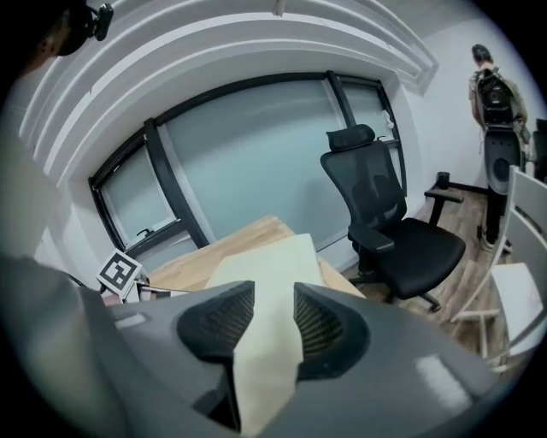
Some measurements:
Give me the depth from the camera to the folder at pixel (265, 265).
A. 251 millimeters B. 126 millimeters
A. 251 millimeters
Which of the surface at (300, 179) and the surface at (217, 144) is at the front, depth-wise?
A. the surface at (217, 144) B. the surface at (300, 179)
A. the surface at (217, 144)
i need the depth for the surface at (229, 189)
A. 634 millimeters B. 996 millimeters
B. 996 millimeters
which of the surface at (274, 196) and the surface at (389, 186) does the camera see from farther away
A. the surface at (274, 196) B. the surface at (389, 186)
A. the surface at (274, 196)
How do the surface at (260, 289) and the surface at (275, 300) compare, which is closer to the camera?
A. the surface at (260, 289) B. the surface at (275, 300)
B. the surface at (275, 300)
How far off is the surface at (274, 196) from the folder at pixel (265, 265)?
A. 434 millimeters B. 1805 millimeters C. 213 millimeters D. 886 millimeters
D. 886 millimeters
